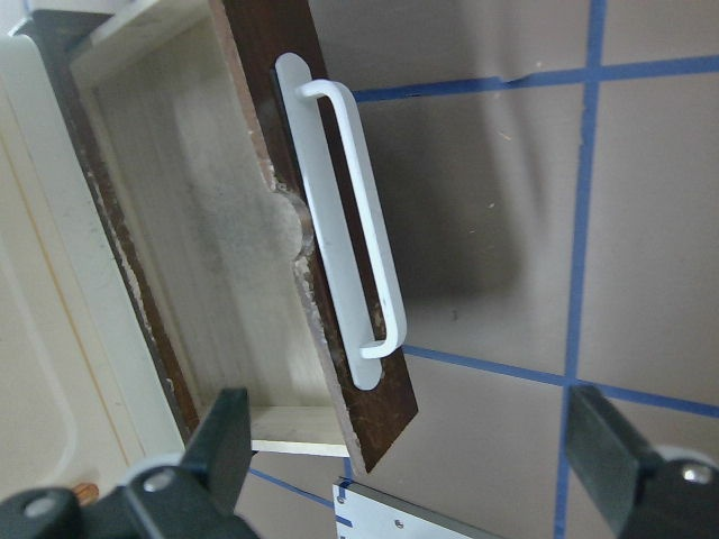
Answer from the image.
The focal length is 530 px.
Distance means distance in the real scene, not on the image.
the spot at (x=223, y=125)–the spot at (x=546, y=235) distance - 253 millimeters
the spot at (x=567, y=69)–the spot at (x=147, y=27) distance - 280 millimeters
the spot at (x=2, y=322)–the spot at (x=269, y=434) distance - 189 millimeters
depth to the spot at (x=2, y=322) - 300 millimeters
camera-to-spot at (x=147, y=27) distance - 340 millimeters
